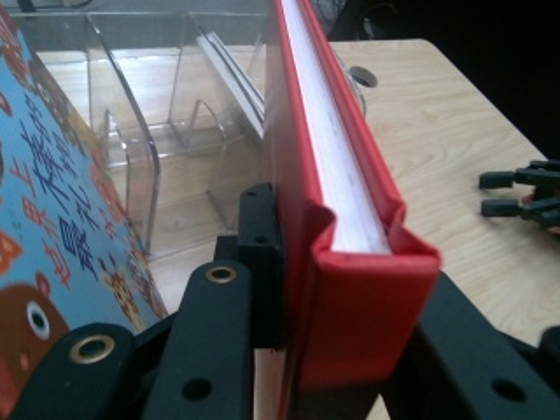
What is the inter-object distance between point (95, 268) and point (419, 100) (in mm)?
583

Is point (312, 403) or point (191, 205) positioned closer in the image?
point (312, 403)

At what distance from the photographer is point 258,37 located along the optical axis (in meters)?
0.365

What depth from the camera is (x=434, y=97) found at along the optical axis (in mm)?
642

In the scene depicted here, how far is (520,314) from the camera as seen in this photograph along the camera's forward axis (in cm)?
43.3

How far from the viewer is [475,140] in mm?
608

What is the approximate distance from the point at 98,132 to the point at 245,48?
6.32 inches

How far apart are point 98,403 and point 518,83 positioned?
1.581 m

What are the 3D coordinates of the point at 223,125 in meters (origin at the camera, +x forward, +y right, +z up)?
(0.312, -0.048, 0.070)

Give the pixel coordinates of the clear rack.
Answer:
(149, 132)

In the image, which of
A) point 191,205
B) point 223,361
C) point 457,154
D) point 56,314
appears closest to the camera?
point 223,361

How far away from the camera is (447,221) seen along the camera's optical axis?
47.6cm

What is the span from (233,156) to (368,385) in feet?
0.854

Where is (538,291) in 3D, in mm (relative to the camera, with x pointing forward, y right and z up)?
(464, 304, -96)

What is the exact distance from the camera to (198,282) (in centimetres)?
7.3

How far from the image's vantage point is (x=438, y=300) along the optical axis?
0.232 ft

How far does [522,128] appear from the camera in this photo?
4.416 ft

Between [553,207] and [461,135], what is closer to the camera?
[553,207]
